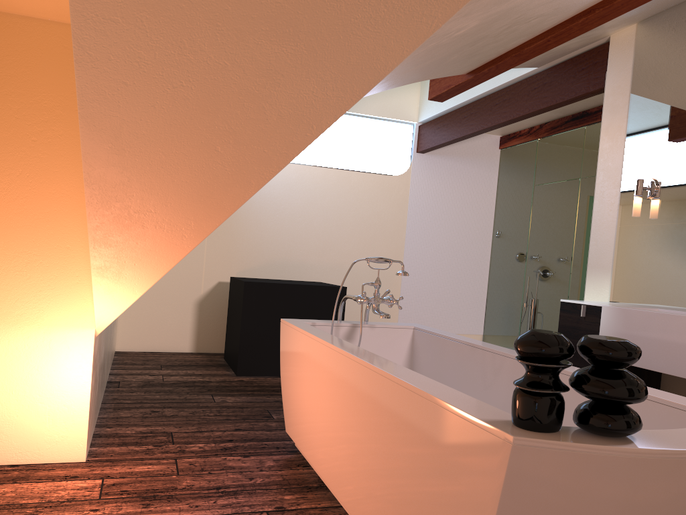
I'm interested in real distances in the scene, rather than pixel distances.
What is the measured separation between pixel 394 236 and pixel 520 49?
3538mm

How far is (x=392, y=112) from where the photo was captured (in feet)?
20.6

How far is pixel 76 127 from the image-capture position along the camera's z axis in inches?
101

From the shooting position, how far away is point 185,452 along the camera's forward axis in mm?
2889

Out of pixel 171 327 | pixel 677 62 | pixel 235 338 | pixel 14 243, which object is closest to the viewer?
pixel 14 243

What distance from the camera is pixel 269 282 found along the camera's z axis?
189 inches

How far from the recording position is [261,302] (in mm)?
4788

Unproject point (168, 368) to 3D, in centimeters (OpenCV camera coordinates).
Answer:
(-144, 72, 489)

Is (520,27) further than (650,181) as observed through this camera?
No

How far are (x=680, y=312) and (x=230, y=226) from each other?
4024 millimetres

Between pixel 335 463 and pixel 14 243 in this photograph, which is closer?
pixel 335 463

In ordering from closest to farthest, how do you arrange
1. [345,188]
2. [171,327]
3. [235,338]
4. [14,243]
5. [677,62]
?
[14,243], [677,62], [235,338], [171,327], [345,188]

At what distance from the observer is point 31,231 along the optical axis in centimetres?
253

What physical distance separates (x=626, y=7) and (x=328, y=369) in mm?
1839

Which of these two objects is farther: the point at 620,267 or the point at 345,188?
the point at 345,188

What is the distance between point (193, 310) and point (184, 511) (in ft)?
11.9

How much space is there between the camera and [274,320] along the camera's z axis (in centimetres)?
483

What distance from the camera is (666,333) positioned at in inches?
104

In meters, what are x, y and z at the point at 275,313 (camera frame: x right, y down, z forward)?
(-0.55, 0.26, 4.83)

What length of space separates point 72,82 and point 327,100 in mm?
1610

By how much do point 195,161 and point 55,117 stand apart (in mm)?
1267

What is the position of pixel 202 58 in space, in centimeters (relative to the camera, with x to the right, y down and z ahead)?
(-32, -50, 134)

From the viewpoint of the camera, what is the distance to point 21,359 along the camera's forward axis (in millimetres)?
2553
